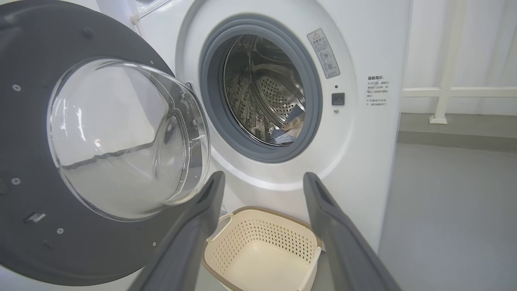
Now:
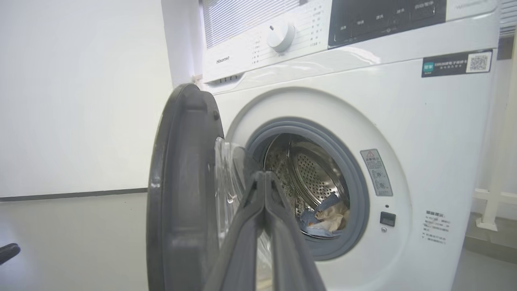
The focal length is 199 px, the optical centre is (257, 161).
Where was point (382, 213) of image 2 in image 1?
[333, 95]
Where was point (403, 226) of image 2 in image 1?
[351, 101]
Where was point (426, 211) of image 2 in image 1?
[368, 78]
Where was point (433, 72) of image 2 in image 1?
out of view
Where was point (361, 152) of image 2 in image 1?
[307, 35]
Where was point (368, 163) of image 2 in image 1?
[315, 46]
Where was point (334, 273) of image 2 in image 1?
[300, 167]
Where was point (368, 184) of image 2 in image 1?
[318, 69]
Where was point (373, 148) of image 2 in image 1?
[318, 28]
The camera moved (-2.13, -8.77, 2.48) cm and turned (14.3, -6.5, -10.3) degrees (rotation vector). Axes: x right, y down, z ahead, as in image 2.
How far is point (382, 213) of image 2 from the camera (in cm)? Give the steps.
Match in image 1: (333, 95)
Lens distortion: small
With the camera's turn undone = (333, 95) rotated by (-14.3, 6.5, 10.3) degrees = (363, 161)
Disparity in y = 161 - 213 = -52 px
Pixels from centre = 161 - 161 = 0 px
Depth = (focal length · move down - pixels from centre · move ahead) / disparity = (199 · (-8.77) - 0 · 2.48) / (-52) = (-1745.23 - 0) / (-52) = -1745.23 / (-52) = 33.6 cm
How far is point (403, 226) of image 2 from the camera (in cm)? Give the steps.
Match in image 1: (351, 101)
Lens distortion: small
With the camera's turn undone = (351, 101) rotated by (-14.3, 6.5, 10.3) degrees = (382, 170)
Disparity in y = 170 - 226 = -56 px
Pixels from centre = 170 - 161 = 9 px
Depth = (focal length · move down - pixels from centre · move ahead) / disparity = (199 · (-8.77) - 9 · 2.48) / (-56) = (-1745.23 - 22.32) / (-56) = -1767.55 / (-56) = 31.6 cm
